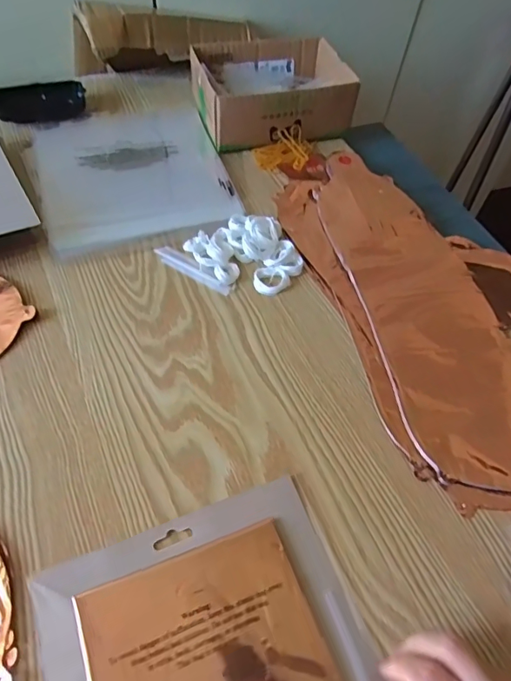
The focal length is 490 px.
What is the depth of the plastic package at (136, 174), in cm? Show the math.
Opposite edges: (38, 195), (219, 158)
Real size ≈ 21.6 cm
Size in pixels = √((219 − 38)² + (195 − 158)²) = 185 px
Distance from the camera = focal length × real size ÷ size in pixels = 490 × 21.6 ÷ 185 = 57.2 cm
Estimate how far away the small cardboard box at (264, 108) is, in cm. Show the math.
Opposite edges: (194, 98), (360, 82)
Real size ≈ 21.3 cm
Size in pixels = √((360 − 194)² + (98 − 82)²) = 167 px
Distance from the camera = focal length × real size ÷ size in pixels = 490 × 21.3 ÷ 167 = 62.5 cm
